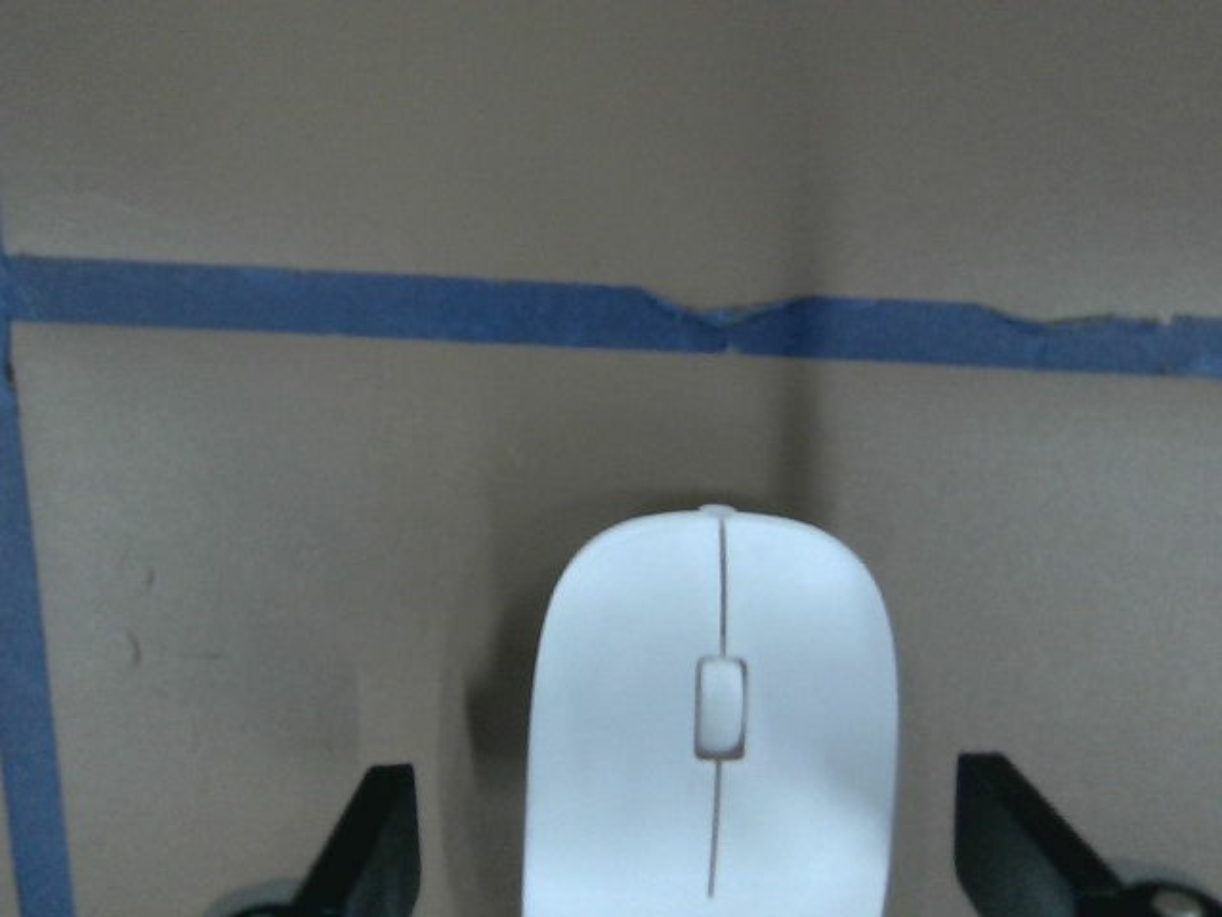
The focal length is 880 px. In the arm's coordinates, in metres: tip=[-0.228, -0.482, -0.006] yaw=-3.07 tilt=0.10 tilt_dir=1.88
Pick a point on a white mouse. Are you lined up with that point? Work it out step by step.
White mouse: at (711, 768)
Going straight down, the gripper lands at: (682, 784)
Error right in the picture ≈ 0.002 m
Error up in the picture ≈ 0.015 m
Picture right, in the arm's axes = (cos(yaw), sin(yaw)) = (cos(-3.07), sin(-3.07)) = (-0.997, -0.072)
Picture up, in the arm's axes = (-sin(yaw), cos(yaw)) = (0.072, -0.997)
Move = error right × picture right + error up × picture up = 0.002 × (-0.997, -0.072) + 0.015 × (0.072, -0.997) = (-0.001, -0.015) m
Target = tip + move = (-0.228, -0.482) + (-0.001, -0.015) = (-0.229, -0.497) m
Length of the move = √((-0.001)² + (-0.015)²) = 0.015 m
Lined up (within 0.02 m)? 0.015 < 0.02, so yes
